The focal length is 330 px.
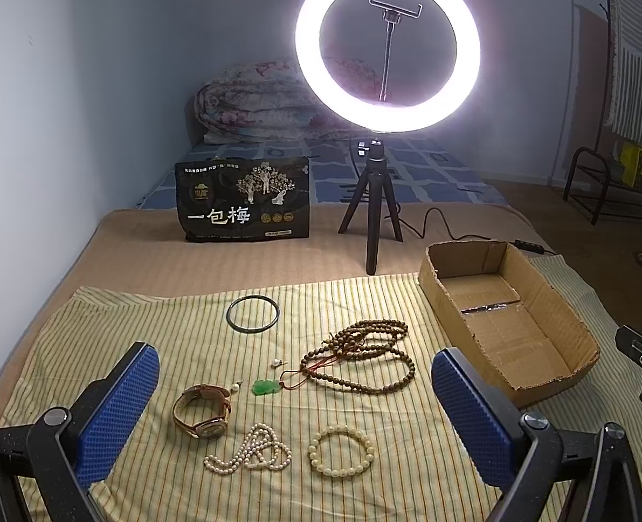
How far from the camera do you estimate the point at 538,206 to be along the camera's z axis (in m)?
1.596

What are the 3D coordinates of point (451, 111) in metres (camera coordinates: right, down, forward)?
(0.189, -0.207, 0.411)

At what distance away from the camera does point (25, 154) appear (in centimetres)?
35.1

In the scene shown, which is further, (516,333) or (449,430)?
(516,333)

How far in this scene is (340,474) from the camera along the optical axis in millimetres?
260

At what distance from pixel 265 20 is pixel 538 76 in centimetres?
160.0

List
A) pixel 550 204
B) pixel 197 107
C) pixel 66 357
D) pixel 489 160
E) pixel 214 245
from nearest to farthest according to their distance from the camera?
pixel 66 357 → pixel 214 245 → pixel 197 107 → pixel 550 204 → pixel 489 160

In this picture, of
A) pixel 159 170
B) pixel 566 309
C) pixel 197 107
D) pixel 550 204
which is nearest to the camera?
pixel 566 309

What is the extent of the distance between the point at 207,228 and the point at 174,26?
34.74 inches

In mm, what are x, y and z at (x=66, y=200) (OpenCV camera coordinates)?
(-471, -112, 479)

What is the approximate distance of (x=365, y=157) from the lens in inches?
19.33

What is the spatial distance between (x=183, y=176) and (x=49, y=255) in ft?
0.933

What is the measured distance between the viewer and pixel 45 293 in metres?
0.421

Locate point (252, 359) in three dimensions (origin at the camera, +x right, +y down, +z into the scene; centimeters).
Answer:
(-7.9, 11.6, 37.3)

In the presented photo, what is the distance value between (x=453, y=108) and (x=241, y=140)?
3.084ft

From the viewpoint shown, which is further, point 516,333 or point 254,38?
point 254,38

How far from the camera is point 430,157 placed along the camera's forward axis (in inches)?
43.66

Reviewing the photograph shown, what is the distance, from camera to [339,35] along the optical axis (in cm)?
133.9

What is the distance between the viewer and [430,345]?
0.393 m

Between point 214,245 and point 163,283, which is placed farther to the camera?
point 214,245

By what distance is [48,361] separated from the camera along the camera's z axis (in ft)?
1.029

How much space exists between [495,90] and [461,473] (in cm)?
195.4

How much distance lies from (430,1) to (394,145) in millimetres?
913
